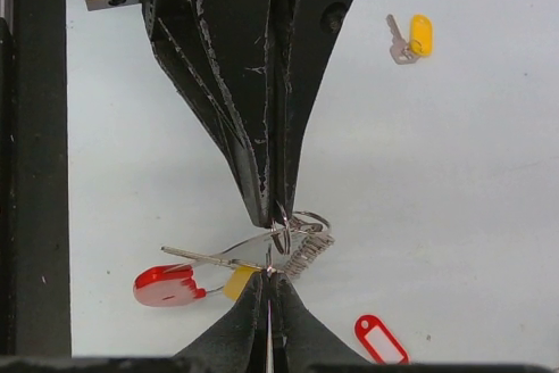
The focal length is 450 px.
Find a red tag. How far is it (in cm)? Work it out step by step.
Position in the image: (375, 337)
Endpoints: (369, 352), (391, 334)
Apparent size = √((391 - 369)² + (352 - 334)²) = 28 px
True size ≈ 2.1 cm
Depth = focal length · true size / apparent size = 450 · 2.1 / 28 = 33.8 cm
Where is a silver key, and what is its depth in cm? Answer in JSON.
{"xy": [400, 51], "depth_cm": 40.4}
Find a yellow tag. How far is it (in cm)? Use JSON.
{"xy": [420, 28], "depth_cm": 41.3}
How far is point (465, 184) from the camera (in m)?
0.381
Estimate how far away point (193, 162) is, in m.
0.326
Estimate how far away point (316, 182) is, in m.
0.347
